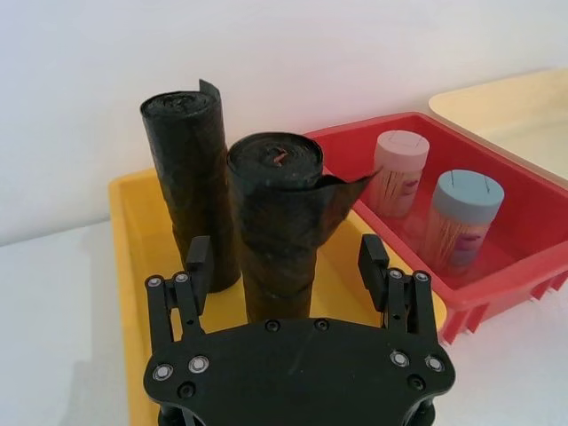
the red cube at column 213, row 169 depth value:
No red cube visible
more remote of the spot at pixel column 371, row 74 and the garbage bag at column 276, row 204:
The spot at pixel column 371, row 74
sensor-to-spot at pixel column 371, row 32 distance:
40.5 cm
